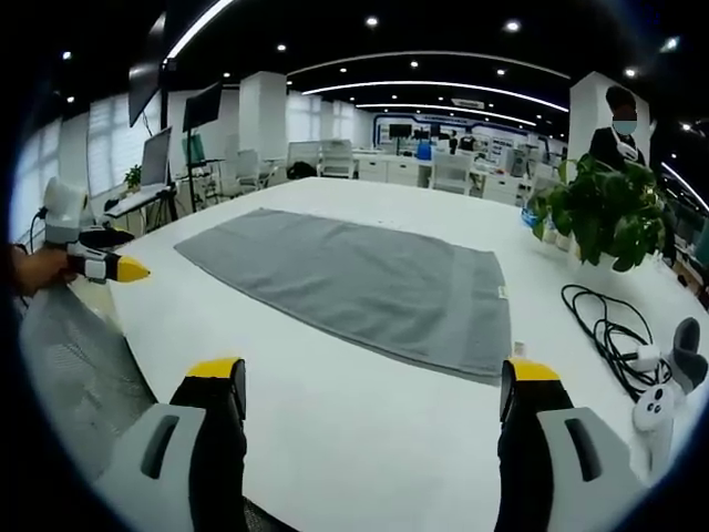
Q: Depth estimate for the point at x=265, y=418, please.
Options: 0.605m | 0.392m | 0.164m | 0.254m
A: 0.164m
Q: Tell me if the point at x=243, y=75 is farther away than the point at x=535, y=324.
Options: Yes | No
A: Yes
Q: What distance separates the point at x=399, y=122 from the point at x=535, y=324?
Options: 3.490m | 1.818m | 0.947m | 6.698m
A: 6.698m
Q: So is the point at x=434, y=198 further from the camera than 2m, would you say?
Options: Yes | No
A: No
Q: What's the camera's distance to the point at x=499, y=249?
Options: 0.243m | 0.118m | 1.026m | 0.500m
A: 0.500m
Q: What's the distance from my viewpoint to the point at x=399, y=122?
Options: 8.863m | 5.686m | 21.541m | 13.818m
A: 5.686m
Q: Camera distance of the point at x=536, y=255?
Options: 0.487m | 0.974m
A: 0.487m
